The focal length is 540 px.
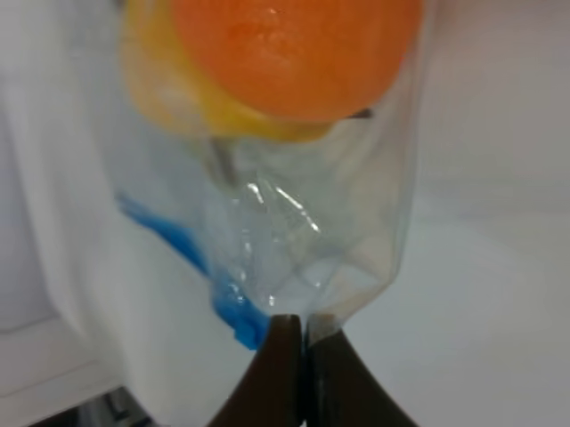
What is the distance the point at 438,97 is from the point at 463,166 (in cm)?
2.6

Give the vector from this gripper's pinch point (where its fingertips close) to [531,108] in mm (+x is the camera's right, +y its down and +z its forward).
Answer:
(73, -63, 50)

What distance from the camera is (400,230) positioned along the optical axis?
0.743ft

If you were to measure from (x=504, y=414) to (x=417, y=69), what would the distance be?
134 millimetres

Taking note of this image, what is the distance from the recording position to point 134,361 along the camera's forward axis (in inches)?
21.68

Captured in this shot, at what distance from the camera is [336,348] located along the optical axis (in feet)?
0.32

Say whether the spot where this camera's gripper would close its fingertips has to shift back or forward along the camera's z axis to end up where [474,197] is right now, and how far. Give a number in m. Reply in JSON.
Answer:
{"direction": "forward", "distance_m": 0.074}

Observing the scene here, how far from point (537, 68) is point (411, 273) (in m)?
0.10

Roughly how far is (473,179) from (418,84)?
0.04 m

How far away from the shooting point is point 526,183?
17.7 cm

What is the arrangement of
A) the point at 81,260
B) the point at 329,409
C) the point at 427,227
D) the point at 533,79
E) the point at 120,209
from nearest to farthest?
1. the point at 329,409
2. the point at 533,79
3. the point at 427,227
4. the point at 120,209
5. the point at 81,260

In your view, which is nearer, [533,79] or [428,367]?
[533,79]

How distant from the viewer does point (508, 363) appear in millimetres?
201

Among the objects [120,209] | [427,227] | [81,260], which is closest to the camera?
[427,227]

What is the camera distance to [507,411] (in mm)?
207

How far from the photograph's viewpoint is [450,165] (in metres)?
0.20

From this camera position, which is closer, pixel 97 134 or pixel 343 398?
pixel 343 398

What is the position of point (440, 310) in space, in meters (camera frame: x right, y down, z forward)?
(0.062, 0.039, 0.220)

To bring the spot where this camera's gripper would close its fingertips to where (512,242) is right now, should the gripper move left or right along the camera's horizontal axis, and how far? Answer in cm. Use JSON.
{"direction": "right", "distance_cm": 7.5}

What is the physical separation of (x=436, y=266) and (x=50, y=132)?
0.49m

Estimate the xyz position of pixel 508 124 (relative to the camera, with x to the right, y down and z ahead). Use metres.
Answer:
(0.071, -0.029, 0.177)

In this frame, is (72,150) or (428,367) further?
(72,150)

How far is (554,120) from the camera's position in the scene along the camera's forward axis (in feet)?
0.54

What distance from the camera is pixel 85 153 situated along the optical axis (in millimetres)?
509

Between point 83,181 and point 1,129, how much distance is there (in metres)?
0.29

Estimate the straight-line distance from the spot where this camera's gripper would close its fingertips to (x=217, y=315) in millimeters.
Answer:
259

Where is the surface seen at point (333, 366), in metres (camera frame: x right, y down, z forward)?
(0.008, 0.026, 0.093)
